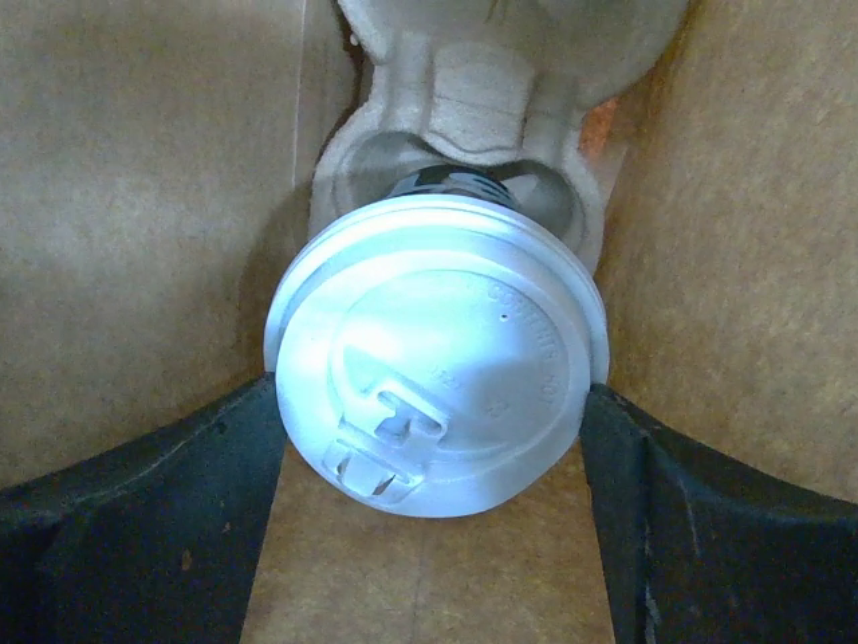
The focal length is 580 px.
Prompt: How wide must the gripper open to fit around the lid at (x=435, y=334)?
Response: About 3 inches.

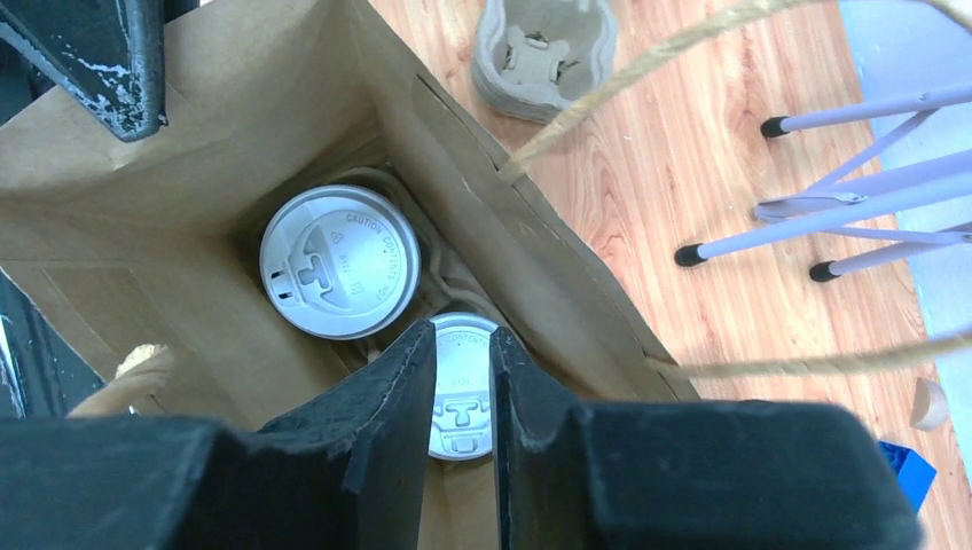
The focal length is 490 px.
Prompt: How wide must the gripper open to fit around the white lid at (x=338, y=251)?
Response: About 3 inches.

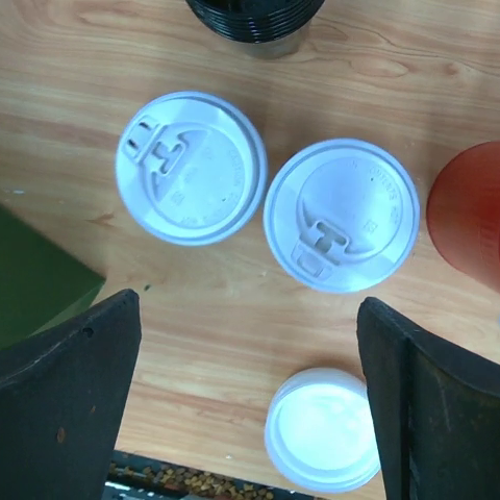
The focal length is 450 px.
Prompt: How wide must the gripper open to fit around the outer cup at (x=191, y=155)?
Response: About 3 inches.

